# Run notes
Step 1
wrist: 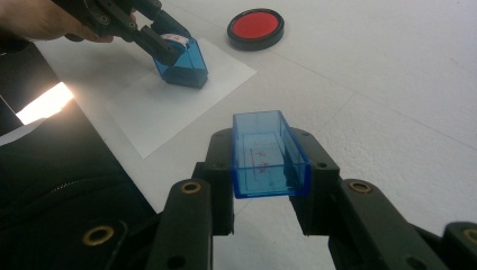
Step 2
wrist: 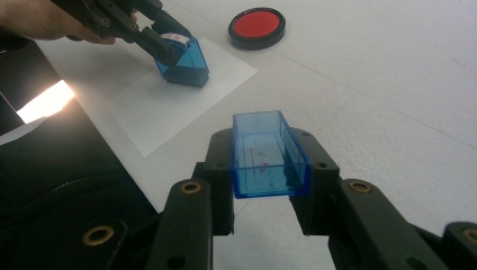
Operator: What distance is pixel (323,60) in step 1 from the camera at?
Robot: 25.8cm.
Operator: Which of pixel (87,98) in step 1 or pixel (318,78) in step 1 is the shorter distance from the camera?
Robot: Pixel (318,78) in step 1.
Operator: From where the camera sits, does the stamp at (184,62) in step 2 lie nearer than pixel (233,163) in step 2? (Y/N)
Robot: N.
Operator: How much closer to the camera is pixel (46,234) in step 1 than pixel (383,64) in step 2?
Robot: 5.1cm.
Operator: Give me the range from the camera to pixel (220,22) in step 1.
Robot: 33.2cm.
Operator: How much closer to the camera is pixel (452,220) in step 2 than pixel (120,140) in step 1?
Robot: 8.8cm.
